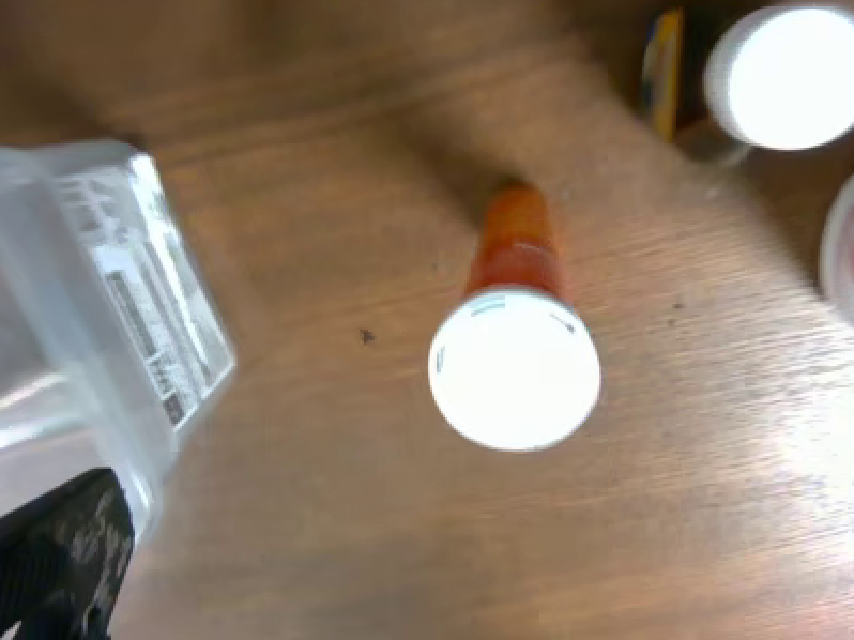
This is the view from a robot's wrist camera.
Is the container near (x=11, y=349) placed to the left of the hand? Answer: Yes.
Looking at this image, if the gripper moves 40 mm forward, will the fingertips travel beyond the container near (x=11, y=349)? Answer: No.
